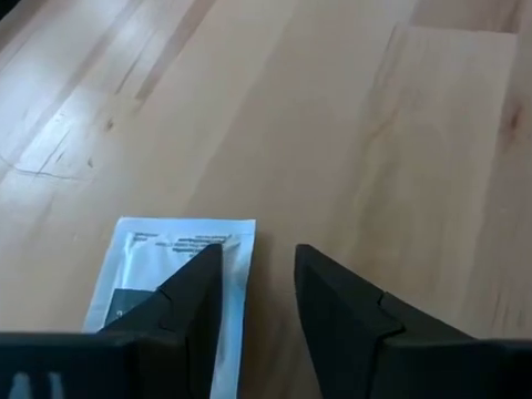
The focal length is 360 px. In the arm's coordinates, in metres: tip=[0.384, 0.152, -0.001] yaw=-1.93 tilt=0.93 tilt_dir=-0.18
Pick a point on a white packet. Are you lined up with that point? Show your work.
White packet: at (154, 245)
Where the gripper would land if lowered straight down: (265, 265)
Error right in the picture ≈ -0.033 m
Error up in the picture ≈ 0.005 m
Picture right, in the arm's axes = (cos(yaw), sin(yaw)) = (cos(-1.93), sin(-1.93)) = (-0.352, -0.936)
Picture up, in the arm's axes = (-sin(yaw), cos(yaw)) = (0.936, -0.352)
Move = error right · picture right + error up · picture up = -0.033 · (-0.352, -0.936) + 0.005 · (0.936, -0.352) = (0.016, 0.029) m
Target = tip + move = (0.384, 0.152) + (0.016, 0.029) = (0.400, 0.181) m
Length of the move = √(0.016² + 0.029²) = 0.033 m
Lined up (within 0.02 m)? 0.033 ≥ 0.02, so no
